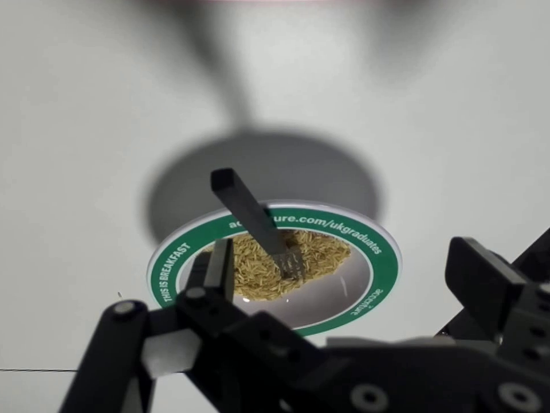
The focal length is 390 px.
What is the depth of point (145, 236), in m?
0.290
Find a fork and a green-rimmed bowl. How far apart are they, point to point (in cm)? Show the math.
Fork: pixel (260, 227), depth ~ 18.5 cm
Green-rimmed bowl: pixel (386, 261), depth ~ 24.4 cm
Difference across the image ~ 8.2 cm
Depth difference = 24.4 - 18.5 = 5.9 cm
Straight-line distance = sqrt(difference across the image**2 + depth difference**2) = sqrt(8.2**2 + 5.9**2) = 10.1 cm
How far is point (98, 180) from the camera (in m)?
0.247
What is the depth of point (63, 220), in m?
0.273
